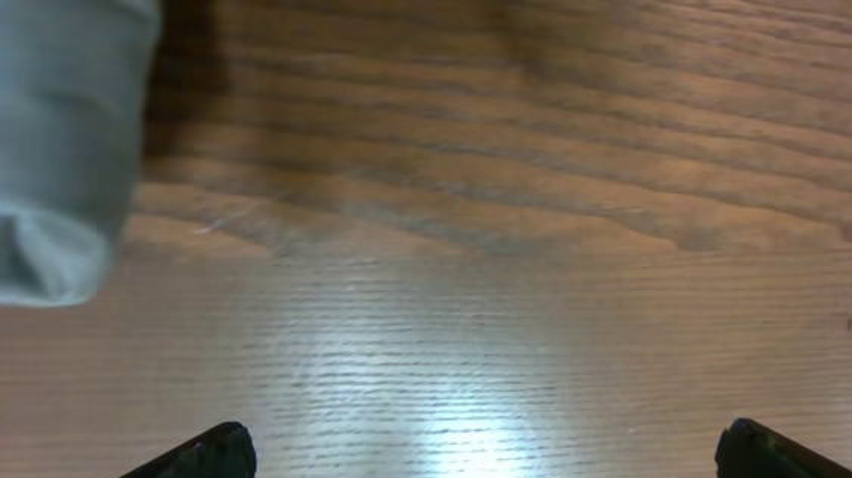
Operator: The garment at pixel (76, 43), left of the hand or right of it?
Robot: left
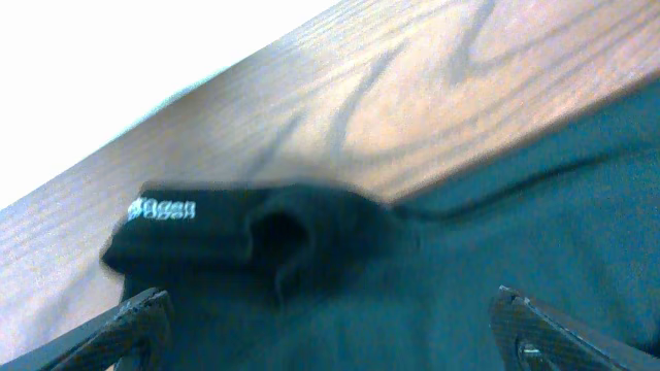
Operator: The white logo at pixel (161, 210), left of the hand or right of it?
Robot: left
